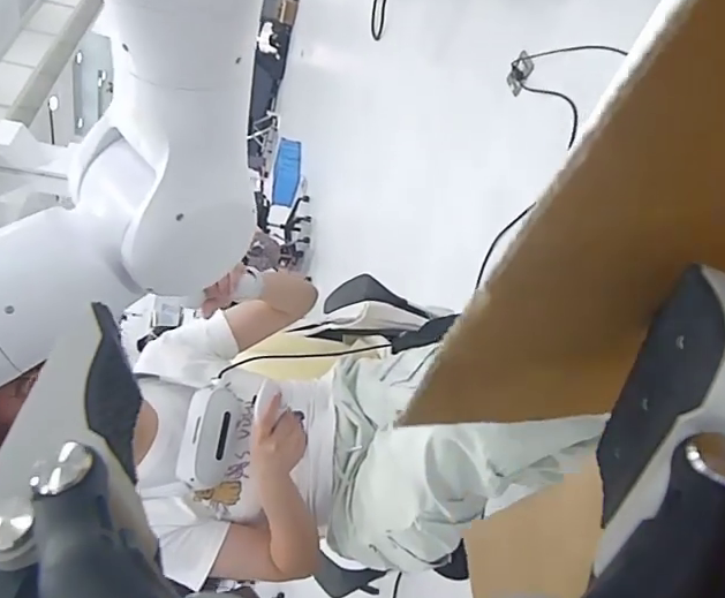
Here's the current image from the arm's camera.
[request] Tell me how far it is between point 672,222 and point 16,580. Measure in cm. Just the number.
[reply] 11.8
[request] Tell me how far it is between point 601,245 and point 438,149. Measure in cm. Just the number.
[reply] 240.3
[request] Tell me how far it is between point 116,295 and point 482,9. Measure in cm. Just the number.
[reply] 223.8
[request] So how far away from us is point 601,245 in this picture (cm)? Just the number.
[reply] 10.1
[request] What distance is point 16,580 from the camera at (cm)? Just the number.
[reply] 7.8
[request] please estimate depth for point 482,9
Measure in cm. Just the number.
[reply] 217.5
[request] Camera-to-point 398,446 range (cm)? Just the number.
[reply] 79.8
